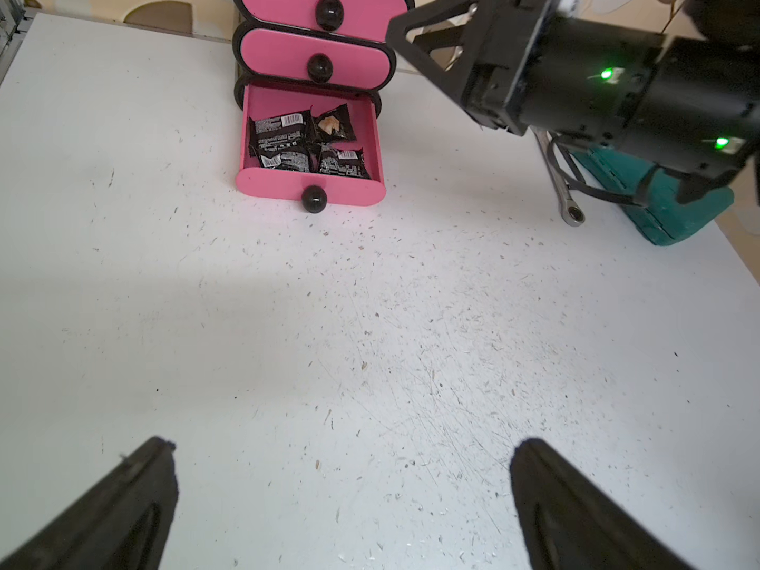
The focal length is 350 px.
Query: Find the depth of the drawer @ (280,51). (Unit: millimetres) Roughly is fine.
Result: That's 406mm.
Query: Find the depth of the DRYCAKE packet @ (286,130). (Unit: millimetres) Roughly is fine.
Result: That's 434mm.
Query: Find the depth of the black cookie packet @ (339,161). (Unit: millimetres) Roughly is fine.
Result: That's 443mm.
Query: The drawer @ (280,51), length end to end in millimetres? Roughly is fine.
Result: I'd say 193mm.
